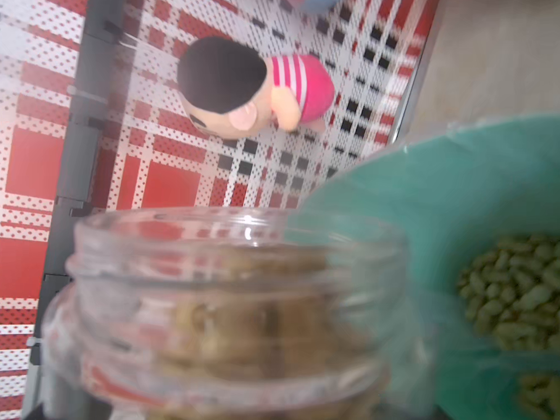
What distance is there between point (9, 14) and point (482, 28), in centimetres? 56.8
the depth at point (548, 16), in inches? 14.6
